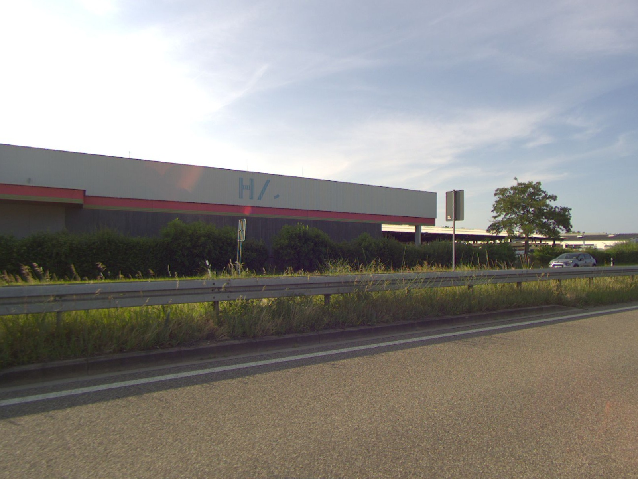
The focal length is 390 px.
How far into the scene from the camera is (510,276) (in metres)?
9.95

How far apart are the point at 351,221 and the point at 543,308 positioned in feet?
126

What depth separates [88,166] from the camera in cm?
3251

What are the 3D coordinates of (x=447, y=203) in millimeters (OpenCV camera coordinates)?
(4008, -1077, 12385)

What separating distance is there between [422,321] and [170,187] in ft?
110

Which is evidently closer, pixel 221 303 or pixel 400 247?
pixel 221 303

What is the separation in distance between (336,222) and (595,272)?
34.9 meters

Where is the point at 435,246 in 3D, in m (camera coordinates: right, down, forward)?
(11.98, 0.67, 40.85)

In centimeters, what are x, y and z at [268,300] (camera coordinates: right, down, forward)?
(-77, 89, 598)

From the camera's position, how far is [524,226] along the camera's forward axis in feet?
156

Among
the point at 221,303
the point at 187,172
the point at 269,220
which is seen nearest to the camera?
the point at 221,303

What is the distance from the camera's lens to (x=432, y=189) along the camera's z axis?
54.5m

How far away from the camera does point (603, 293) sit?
1092 cm

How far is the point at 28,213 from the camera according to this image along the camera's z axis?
30391 millimetres

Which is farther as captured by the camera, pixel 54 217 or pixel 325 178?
pixel 325 178

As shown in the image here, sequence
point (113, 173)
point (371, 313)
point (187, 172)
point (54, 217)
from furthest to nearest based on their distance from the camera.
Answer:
point (187, 172)
point (113, 173)
point (54, 217)
point (371, 313)

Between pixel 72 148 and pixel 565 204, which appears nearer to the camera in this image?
pixel 72 148

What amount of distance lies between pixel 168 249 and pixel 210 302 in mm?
22746

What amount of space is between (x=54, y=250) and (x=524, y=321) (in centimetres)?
2510

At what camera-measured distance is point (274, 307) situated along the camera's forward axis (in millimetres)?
6101

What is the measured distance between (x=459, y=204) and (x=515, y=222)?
1827 inches

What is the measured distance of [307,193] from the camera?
43863 millimetres

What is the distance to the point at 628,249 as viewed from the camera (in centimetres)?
6456
